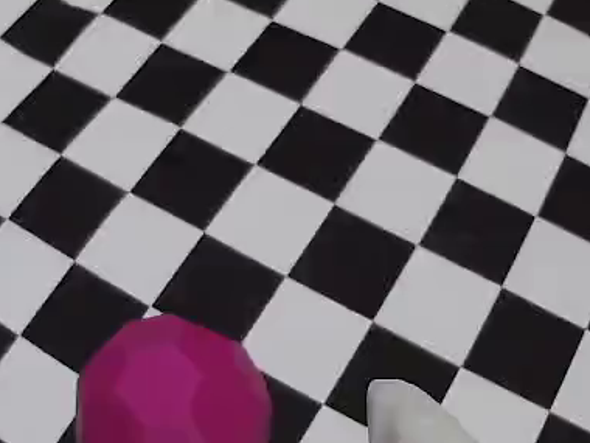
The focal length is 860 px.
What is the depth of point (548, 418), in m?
0.160
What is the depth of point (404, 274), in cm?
17.5
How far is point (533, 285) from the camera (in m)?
0.174
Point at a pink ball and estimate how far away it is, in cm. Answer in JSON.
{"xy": [174, 412], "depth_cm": 12.9}
